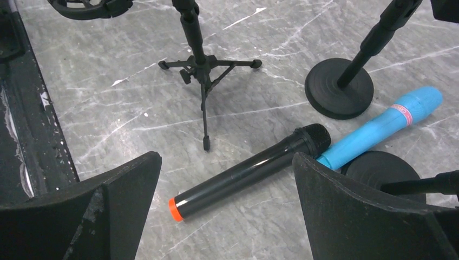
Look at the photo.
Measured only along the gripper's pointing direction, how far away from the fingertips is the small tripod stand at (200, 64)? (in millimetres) 188 millimeters ahead.
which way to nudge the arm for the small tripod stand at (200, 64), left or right Left, no doubt.
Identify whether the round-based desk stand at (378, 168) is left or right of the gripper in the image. Looks like right.
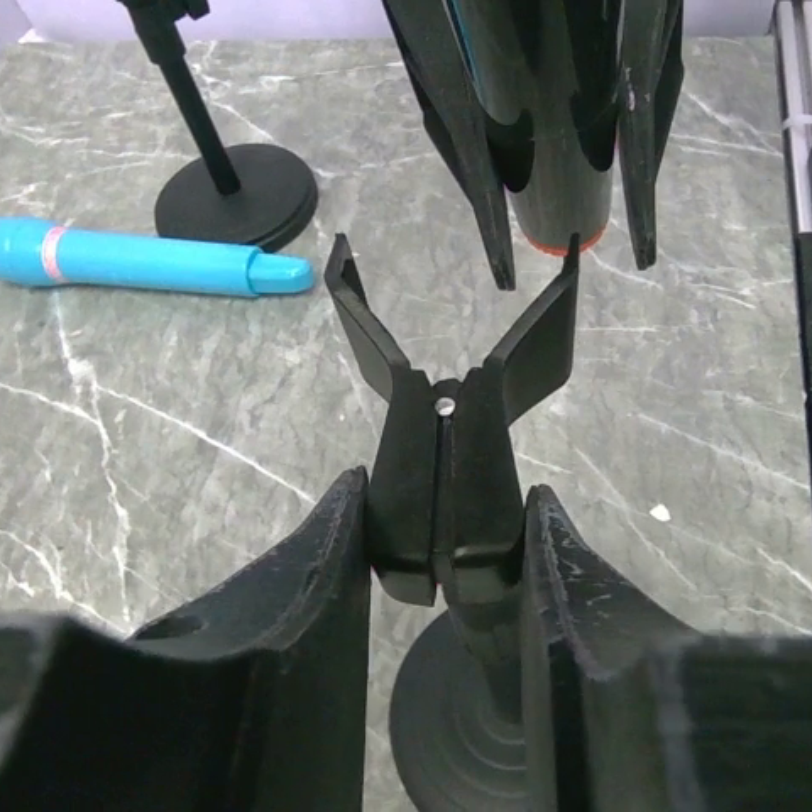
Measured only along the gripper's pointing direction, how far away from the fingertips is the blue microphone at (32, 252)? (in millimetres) 291 millimeters ahead.
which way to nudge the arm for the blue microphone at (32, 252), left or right Left, no doubt.
